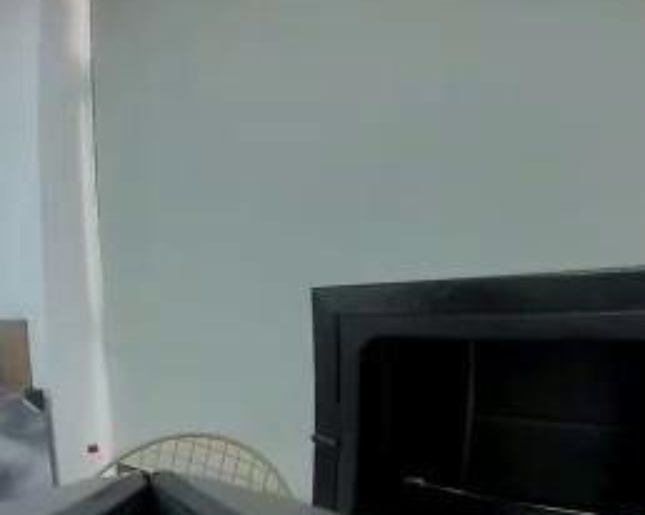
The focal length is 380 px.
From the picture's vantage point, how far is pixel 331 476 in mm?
284

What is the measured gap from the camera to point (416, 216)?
0.813 m

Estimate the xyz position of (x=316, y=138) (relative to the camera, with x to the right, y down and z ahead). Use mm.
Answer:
(-5, -261, 856)

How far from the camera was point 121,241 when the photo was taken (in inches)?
37.76

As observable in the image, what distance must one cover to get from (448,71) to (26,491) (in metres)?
1.395

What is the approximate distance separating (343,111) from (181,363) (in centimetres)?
72.8

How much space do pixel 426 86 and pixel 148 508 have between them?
34.74 inches

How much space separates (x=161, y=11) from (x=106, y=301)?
2.933ft

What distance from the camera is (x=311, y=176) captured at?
0.858 meters

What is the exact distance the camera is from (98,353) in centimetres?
95.9

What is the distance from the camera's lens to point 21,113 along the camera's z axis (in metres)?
0.850

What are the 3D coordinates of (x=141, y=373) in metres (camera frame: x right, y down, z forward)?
(-0.490, 0.334, 0.942)

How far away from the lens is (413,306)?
256 millimetres

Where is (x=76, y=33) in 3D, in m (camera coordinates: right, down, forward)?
(-0.725, -0.780, 0.967)

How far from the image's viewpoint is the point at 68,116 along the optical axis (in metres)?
0.927

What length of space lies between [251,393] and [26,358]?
2.156ft

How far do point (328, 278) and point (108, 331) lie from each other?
66.1 centimetres

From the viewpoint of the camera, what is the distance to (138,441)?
0.938m
